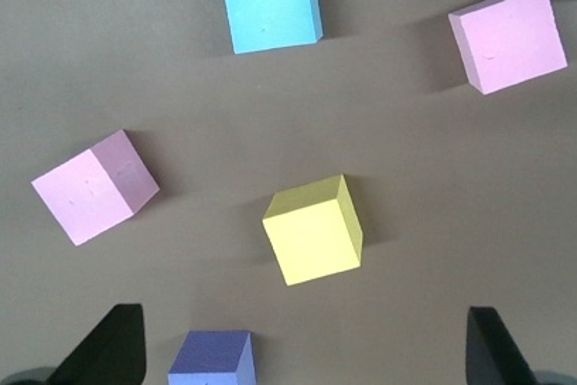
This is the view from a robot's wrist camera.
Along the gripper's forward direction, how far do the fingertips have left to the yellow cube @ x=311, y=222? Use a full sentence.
In the pointing direction, the distance still to close between the jaws and the yellow cube @ x=311, y=222 is 26.0 centimetres.
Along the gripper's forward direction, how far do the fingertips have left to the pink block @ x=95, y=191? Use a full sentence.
In the pointing direction, the distance still to close between the jaws and the pink block @ x=95, y=191 is 26.7 centimetres.
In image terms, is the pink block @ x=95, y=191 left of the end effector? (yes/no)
Yes
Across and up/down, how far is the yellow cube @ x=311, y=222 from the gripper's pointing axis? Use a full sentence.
The alignment correction needed for the yellow cube @ x=311, y=222 in the tool frame is 1.2 centimetres to the left and 3.2 centimetres down.
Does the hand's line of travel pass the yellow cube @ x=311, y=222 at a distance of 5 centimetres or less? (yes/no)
Yes
